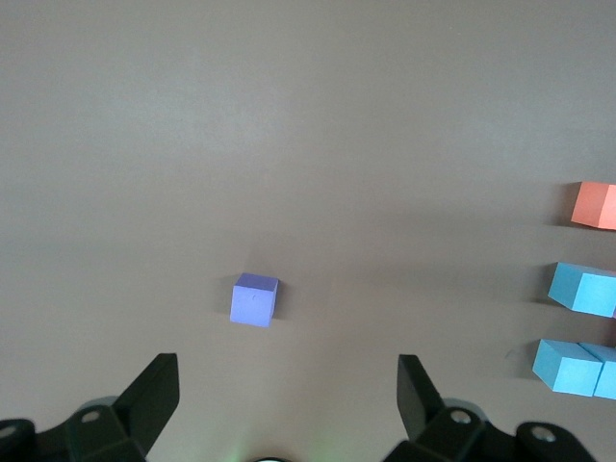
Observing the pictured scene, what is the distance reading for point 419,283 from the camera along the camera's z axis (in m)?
0.605

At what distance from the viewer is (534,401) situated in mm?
639

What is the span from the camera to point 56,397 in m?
0.673

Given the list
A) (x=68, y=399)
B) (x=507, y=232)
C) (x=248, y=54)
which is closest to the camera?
(x=248, y=54)

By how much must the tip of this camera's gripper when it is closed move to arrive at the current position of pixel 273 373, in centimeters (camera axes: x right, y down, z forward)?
(-5.4, 17.9, 48.4)

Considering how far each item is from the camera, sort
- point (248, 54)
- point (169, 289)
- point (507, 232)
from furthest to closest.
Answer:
point (169, 289), point (507, 232), point (248, 54)

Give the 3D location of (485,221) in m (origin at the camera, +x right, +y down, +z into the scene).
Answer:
(0.273, -0.021, 0.581)

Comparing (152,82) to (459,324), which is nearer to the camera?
(152,82)

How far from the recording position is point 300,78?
1.801 feet

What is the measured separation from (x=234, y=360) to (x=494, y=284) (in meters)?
0.453

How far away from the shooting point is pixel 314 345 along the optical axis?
63.4 centimetres

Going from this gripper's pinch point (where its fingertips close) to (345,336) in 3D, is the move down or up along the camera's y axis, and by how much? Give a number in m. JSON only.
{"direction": "down", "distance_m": 0.108}

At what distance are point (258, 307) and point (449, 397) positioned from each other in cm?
37.3

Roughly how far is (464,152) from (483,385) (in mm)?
396

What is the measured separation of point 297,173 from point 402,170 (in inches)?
6.33

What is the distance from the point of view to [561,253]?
58.7 centimetres

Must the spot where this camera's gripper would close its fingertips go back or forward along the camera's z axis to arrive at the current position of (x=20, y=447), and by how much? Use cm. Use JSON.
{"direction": "back", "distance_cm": 7.0}

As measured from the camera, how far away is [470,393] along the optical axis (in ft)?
2.103

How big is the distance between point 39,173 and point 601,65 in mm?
864

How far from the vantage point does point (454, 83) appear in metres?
0.542

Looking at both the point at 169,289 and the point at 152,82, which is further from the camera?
the point at 169,289

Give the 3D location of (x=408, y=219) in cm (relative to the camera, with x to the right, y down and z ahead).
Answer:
(15.3, -2.4, 58.5)

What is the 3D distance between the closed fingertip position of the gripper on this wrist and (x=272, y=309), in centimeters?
41.5

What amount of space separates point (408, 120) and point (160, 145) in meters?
0.381

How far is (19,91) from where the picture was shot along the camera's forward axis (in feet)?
1.862

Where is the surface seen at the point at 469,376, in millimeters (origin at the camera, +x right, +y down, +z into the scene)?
(271, 243, 635)

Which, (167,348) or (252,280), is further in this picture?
(167,348)
